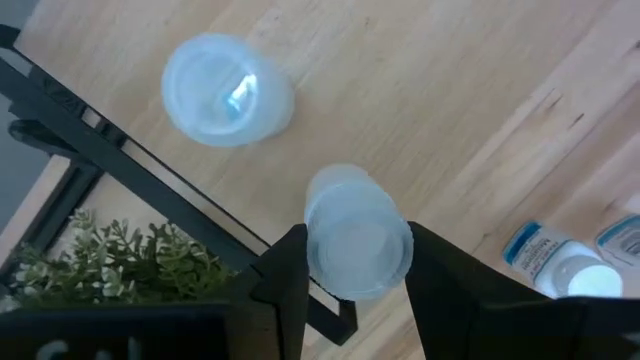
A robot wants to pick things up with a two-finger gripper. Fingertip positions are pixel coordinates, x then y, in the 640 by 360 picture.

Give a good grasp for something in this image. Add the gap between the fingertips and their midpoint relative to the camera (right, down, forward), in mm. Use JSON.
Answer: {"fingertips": [[230, 169], [258, 21]], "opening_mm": 53, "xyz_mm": [-28, -30, 116]}

